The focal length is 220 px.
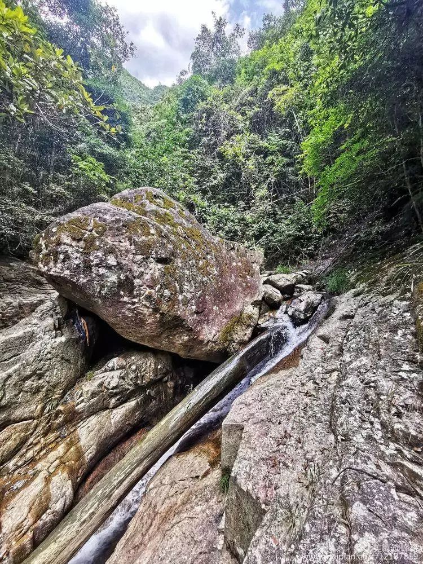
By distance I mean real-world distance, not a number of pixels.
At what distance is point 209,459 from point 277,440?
58.2 inches

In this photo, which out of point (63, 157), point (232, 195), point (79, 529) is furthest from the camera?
point (232, 195)

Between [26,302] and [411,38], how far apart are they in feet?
29.5

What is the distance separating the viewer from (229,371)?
171 inches

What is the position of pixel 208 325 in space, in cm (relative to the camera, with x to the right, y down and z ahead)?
(-7, 93, 474)

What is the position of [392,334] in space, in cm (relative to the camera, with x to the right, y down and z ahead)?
(203, 58, 247)

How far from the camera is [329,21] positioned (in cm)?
400

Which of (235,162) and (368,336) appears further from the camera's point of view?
(235,162)

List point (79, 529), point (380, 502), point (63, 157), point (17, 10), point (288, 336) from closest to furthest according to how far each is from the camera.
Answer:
point (380, 502), point (17, 10), point (79, 529), point (288, 336), point (63, 157)

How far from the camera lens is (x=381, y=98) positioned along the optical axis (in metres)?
4.16

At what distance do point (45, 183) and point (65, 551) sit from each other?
31.1 feet

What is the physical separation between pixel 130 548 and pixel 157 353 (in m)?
2.65

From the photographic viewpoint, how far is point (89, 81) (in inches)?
526

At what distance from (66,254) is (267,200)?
10.4 metres

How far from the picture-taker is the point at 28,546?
266 centimetres

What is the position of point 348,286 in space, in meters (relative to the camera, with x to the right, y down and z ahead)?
(3.36, 0.10, 5.41)

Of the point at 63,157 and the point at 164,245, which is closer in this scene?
the point at 164,245

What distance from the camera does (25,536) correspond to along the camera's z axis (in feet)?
8.82

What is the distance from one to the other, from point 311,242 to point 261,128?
9561mm

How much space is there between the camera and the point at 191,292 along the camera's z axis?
15.0ft

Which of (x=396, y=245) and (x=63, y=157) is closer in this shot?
(x=396, y=245)

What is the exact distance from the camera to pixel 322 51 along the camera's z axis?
5621 millimetres

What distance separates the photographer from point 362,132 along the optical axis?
512 cm
